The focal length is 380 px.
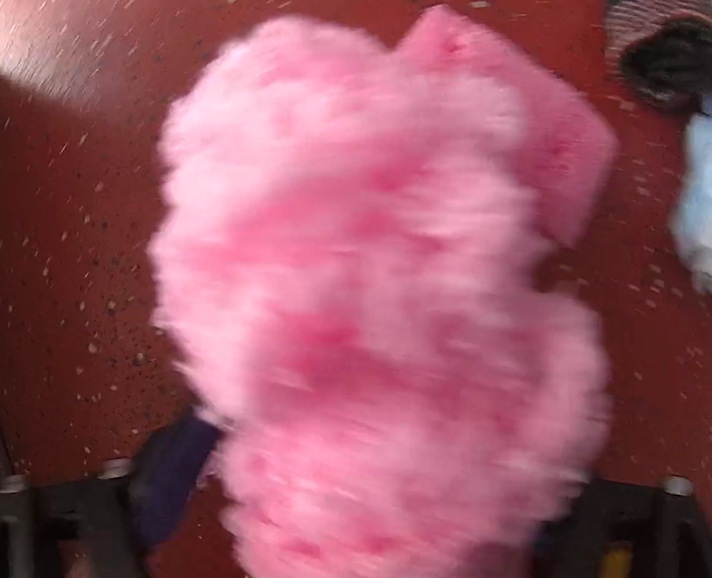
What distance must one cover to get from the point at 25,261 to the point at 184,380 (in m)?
0.083

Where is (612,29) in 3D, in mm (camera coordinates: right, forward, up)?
(94, 92, 94)

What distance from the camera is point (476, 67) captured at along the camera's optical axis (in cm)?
8.9

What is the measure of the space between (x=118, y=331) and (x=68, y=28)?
0.131m

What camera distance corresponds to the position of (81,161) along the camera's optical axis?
0.106 metres

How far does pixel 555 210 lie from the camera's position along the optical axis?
9.4 cm

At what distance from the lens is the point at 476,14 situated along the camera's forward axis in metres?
0.106

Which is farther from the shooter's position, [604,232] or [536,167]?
[604,232]

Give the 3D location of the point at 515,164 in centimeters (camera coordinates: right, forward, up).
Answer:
(4.2, 9.2, 3.3)

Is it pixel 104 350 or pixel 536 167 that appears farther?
pixel 104 350

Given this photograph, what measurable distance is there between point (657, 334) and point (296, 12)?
0.596 feet

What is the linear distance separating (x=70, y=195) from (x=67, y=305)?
4.0 centimetres

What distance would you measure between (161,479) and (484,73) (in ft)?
0.417

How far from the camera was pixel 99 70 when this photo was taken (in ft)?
0.336

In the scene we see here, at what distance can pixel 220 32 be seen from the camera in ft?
0.340

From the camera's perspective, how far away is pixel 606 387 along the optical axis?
0.121 meters

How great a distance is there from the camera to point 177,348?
11.4 cm

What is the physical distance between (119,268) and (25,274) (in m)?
0.050

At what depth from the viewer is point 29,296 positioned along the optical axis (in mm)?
110

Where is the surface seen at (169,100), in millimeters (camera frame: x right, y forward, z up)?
(-62, 106, 63)
